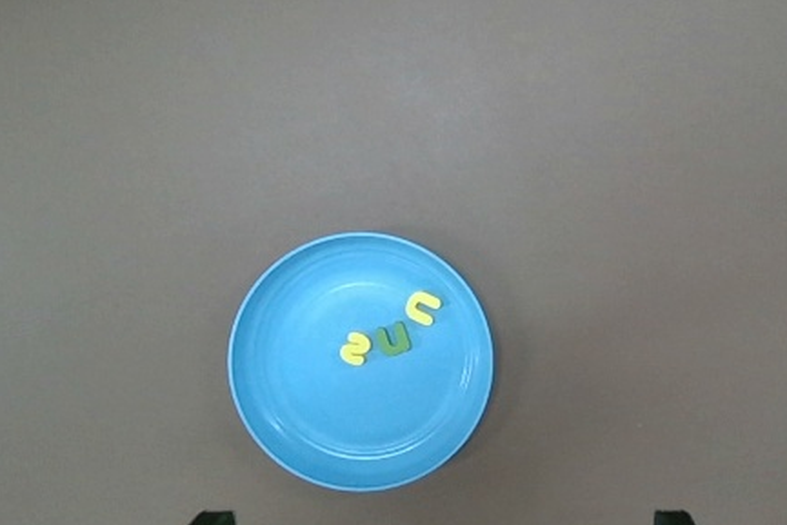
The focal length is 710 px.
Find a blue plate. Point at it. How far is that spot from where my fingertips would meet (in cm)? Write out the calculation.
Where the fingertips would meet: at (448, 524), depth ~ 16.4 cm
Blue plate: at (360, 395), depth ~ 54.9 cm
Forward = object depth - fingertip depth = 54.9 - 16.4 = 38.5 cm
Right of the fingertips ~ -9.2 cm
Down from the fingertips ~ 4.4 cm
Distance = sqrt(forward**2 + right**2 + down**2) = sqrt(38.5**2 + (-9.2)**2 + 4.4**2) = 39.8 cm
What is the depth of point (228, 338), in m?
0.547
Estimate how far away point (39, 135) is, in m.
0.527
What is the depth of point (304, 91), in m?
0.537
